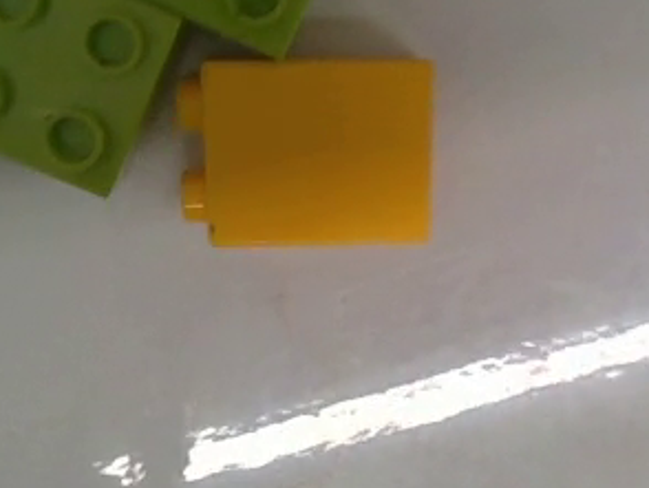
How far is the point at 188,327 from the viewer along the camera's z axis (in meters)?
0.169

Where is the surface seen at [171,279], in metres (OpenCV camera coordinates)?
(-0.029, 0.007, 0.166)

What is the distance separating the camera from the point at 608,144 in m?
0.165

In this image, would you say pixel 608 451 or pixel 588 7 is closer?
pixel 588 7

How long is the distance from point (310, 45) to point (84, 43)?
0.040 m

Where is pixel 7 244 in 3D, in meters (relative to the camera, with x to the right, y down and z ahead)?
(-0.057, 0.000, 0.162)

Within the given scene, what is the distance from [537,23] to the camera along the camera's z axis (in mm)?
158

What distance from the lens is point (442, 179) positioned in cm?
16.4

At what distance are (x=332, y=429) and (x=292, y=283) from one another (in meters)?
0.032

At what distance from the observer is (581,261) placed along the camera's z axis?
0.170 m

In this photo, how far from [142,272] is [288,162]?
3.9cm

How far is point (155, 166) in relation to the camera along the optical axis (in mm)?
161

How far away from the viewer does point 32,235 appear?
162 mm

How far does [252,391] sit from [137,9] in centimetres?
7.6

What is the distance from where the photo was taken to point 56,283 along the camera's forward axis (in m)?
0.165
